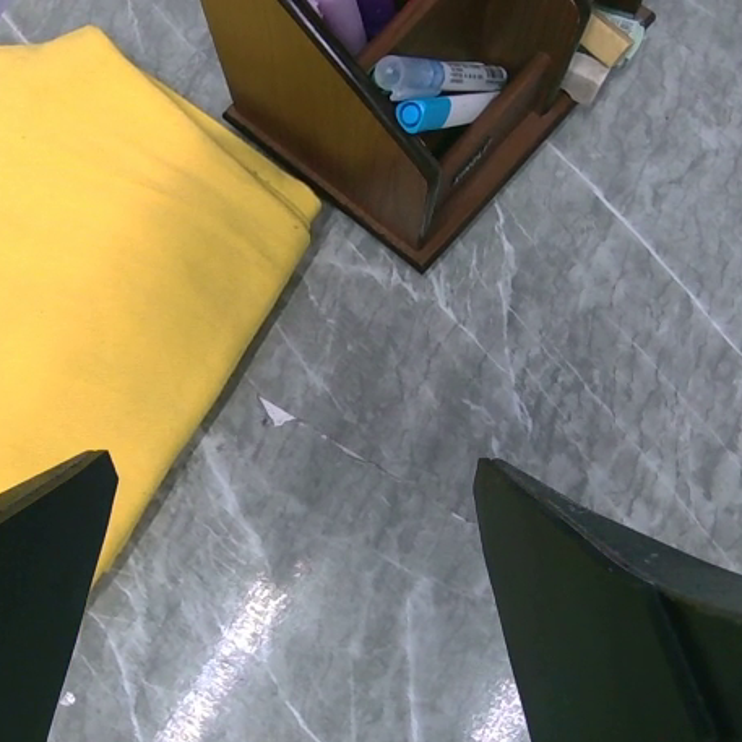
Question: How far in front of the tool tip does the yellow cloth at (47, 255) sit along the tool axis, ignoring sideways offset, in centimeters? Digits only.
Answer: 18.1

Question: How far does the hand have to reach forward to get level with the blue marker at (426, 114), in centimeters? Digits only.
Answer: 15.8

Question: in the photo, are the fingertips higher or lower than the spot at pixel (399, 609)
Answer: higher

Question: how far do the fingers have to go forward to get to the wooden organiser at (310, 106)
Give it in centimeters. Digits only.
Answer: 19.4

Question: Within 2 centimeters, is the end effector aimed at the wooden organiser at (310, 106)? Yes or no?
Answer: yes

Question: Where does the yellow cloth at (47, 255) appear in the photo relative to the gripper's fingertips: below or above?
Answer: above

